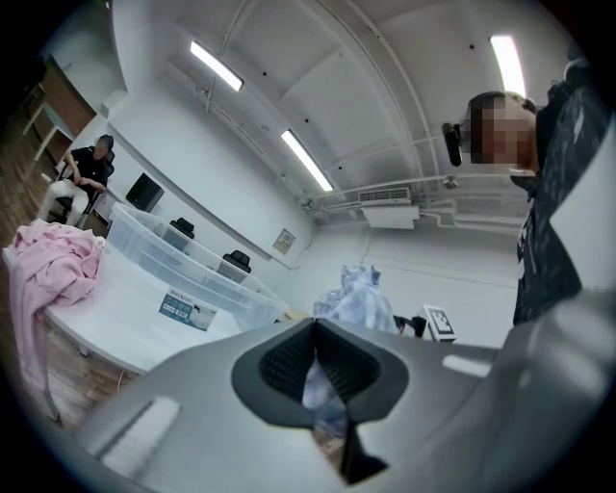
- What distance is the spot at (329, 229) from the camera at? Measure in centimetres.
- 378.7 centimetres from the camera.
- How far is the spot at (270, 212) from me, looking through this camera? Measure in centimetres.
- Looks like 326.0 centimetres.
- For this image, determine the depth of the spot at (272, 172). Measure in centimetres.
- 315.1 centimetres from the camera.
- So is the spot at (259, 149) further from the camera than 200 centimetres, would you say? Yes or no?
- yes
